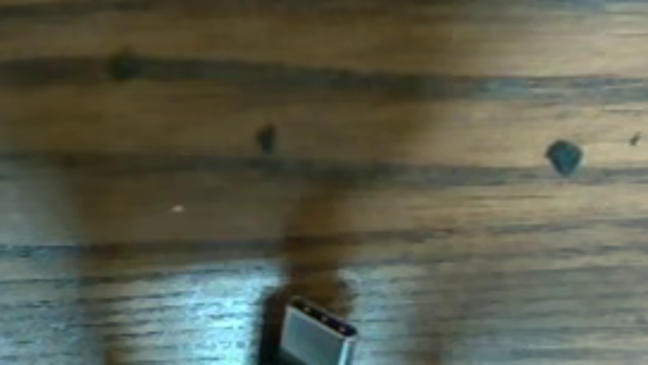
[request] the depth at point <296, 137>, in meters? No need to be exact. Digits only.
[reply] 0.08
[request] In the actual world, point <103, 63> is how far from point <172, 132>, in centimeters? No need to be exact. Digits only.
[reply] 1
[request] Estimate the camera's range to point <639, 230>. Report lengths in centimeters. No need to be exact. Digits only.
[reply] 8
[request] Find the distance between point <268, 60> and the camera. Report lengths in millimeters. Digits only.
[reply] 72
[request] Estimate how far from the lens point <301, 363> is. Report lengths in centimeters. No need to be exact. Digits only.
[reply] 9
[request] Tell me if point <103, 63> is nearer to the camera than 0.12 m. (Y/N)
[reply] Y.
